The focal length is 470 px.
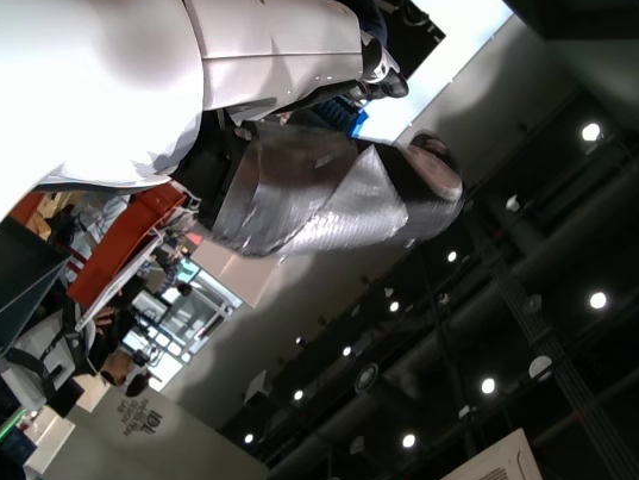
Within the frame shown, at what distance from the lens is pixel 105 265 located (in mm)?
1366

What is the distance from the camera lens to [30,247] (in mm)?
456

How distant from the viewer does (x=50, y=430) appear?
3855 millimetres

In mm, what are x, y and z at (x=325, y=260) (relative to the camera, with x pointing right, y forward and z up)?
(85, 7077, -300)

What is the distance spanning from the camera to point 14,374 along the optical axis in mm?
1586

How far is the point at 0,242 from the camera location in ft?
1.448

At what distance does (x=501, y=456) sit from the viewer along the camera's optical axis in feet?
10.923

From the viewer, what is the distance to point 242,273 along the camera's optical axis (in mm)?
1814

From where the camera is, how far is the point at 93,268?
1.375 metres

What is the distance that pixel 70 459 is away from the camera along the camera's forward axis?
5.774 metres

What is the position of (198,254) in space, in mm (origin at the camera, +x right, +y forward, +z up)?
(-449, 1730, -52)
